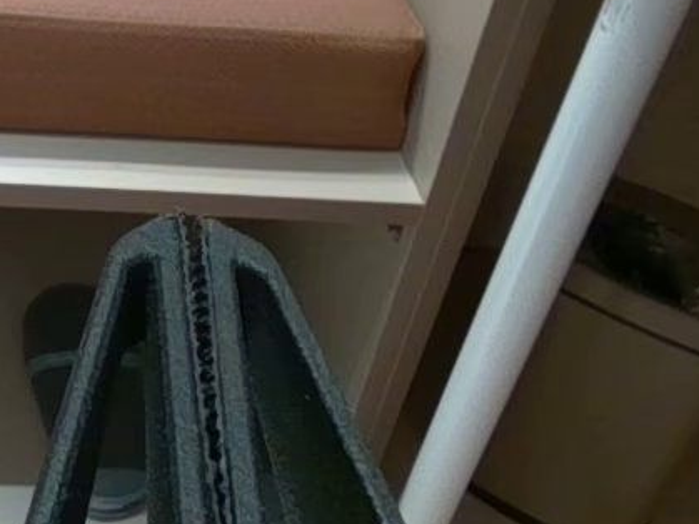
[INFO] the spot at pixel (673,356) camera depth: 90.8 centimetres
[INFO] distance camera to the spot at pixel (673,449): 95.9 centimetres
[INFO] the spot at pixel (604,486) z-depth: 100.0 centimetres
